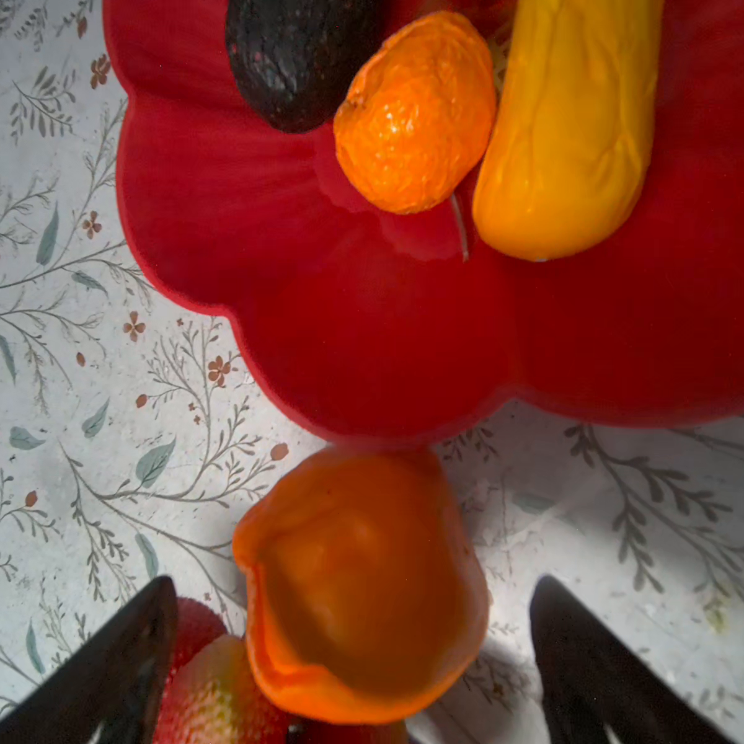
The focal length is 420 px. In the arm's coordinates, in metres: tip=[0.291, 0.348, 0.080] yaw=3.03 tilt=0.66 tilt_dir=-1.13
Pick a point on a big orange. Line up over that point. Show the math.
Big orange: pixel (347, 631)
Going straight down, the gripper lands at: (354, 597)
Gap right in the picture ≈ -0.001 m
Gap up in the picture ≈ -0.007 m
Picture right, in the arm's axes = (cos(yaw), sin(yaw)) = (cos(3.03), sin(3.03)) = (-0.994, 0.111)
Picture up, in the arm's axes = (-sin(yaw), cos(yaw)) = (-0.111, -0.994)
Move = gap right * picture right + gap up * picture up = -0.001 * (-0.994, 0.111) + (-0.007) * (-0.111, -0.994) = (0.002, 0.007) m
Target = tip + move = (0.291, 0.348) + (0.002, 0.007) = (0.293, 0.355) m
Distance to move = sqrt(0.002^2 + 0.007^2) = 0.007 m
Lined up to begin with (within 0.02 m)? 0.007 < 0.02, so yes
